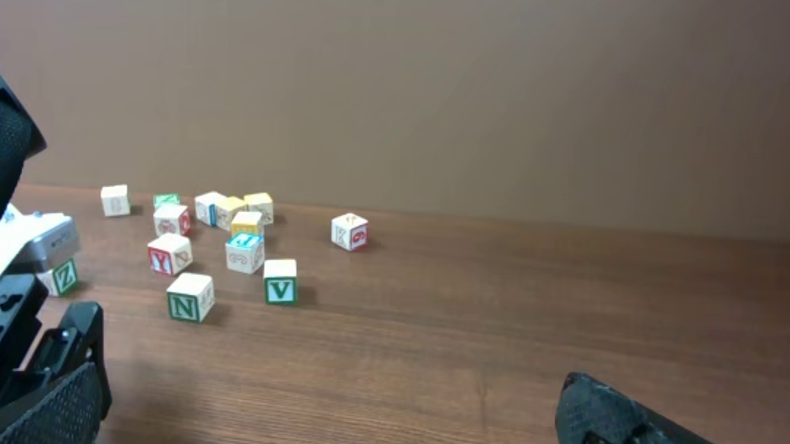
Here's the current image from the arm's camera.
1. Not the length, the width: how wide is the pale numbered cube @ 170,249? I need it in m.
0.043 m wide.
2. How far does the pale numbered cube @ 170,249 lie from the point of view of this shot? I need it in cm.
47.5 cm from the camera.
